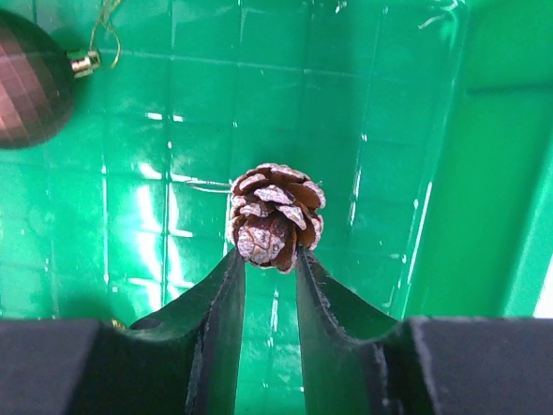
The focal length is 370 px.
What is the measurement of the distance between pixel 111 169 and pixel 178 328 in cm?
11.3

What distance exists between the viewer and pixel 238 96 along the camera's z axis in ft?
0.50

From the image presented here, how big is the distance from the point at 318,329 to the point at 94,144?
131mm

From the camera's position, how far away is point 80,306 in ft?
0.59

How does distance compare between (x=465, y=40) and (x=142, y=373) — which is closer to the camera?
(x=142, y=373)

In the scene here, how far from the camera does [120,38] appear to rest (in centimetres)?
14.6

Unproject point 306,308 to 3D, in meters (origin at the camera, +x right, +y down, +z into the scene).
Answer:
(0.008, 0.028, 0.101)

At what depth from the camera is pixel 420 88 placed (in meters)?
0.15

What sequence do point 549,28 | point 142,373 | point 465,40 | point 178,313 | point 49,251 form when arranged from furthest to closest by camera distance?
point 49,251
point 465,40
point 549,28
point 178,313
point 142,373

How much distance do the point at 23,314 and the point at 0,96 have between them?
0.12 meters

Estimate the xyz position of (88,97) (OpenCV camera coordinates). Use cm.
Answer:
(-7.9, -4.6, 15.3)

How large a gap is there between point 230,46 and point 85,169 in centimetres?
8.2

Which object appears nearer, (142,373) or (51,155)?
(142,373)

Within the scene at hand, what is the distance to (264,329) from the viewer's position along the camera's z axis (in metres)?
0.18

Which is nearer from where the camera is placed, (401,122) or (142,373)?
(142,373)

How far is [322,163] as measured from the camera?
15.7 cm

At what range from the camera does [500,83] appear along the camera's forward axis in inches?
4.84

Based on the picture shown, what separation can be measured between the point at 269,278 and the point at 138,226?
2.56 inches

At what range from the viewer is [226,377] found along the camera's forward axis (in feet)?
0.29

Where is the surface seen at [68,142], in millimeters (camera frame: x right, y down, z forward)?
(-90, -28, 158)

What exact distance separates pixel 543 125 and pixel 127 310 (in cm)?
18.2

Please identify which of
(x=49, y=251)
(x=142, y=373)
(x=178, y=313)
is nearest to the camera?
(x=142, y=373)

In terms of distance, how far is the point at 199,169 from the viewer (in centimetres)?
15.9
